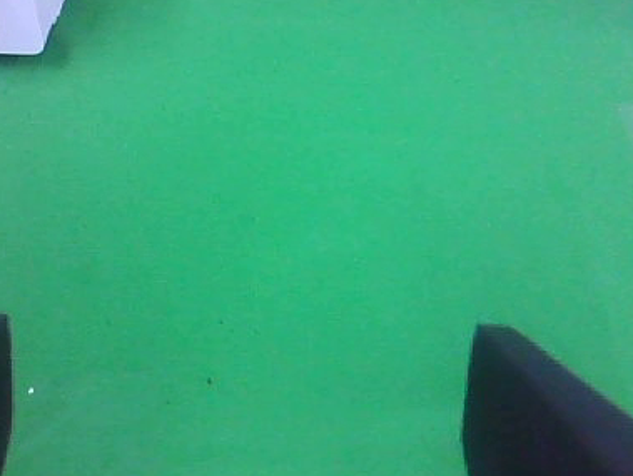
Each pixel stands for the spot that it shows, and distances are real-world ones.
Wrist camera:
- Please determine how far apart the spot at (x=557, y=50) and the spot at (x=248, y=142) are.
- 22.4 cm.
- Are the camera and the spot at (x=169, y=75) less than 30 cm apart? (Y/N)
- N.
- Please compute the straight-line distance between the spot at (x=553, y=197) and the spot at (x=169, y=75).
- 24.5 cm.
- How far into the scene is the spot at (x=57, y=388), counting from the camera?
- 39.5 cm.
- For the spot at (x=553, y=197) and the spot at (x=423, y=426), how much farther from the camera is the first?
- 9.0 cm.
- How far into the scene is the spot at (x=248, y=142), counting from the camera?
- 49.6 cm.
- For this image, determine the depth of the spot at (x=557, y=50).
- 56.8 cm.
